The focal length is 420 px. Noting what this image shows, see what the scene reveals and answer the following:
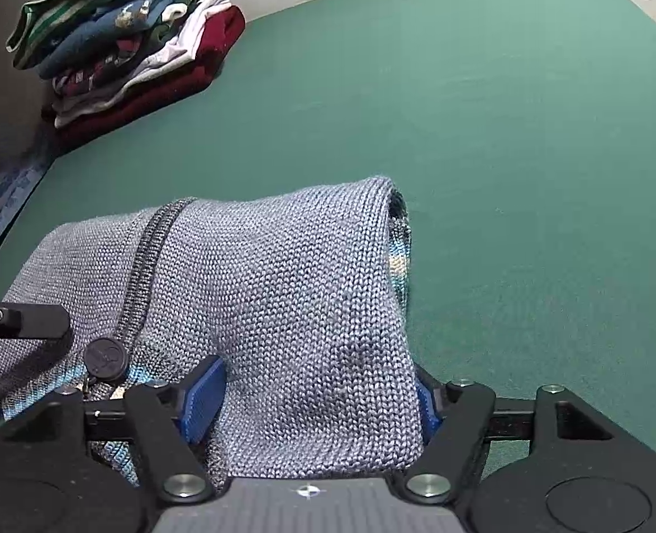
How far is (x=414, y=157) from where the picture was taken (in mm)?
242

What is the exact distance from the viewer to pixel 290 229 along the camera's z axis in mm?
159

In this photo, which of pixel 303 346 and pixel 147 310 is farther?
pixel 147 310

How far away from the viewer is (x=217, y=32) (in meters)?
0.429

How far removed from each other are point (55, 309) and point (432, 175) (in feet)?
0.707

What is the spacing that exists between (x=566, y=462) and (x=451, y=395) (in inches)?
1.68

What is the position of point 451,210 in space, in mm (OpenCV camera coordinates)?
(64, -29, 208)

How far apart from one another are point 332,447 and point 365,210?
8.2 cm

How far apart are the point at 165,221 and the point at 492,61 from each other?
263 millimetres

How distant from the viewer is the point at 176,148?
1.195 feet

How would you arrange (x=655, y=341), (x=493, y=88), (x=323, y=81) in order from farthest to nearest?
(x=323, y=81) → (x=493, y=88) → (x=655, y=341)

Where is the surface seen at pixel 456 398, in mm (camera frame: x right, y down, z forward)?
(32, 33, 97)

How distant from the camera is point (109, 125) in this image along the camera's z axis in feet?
1.533

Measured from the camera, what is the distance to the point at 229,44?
19.16 inches

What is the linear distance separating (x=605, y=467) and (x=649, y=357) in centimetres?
11.1

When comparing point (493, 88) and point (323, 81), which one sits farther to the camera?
point (323, 81)

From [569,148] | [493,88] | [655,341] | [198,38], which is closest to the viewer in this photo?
[655,341]

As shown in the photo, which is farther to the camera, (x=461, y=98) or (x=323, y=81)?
(x=323, y=81)

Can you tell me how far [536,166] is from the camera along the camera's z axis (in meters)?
0.205

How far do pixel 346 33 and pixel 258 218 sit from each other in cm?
32.2

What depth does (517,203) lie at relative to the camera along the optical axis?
7.70 inches

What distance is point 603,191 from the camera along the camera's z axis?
7.09 inches

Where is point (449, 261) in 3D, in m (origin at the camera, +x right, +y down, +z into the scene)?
(0.057, -0.002, 0.191)
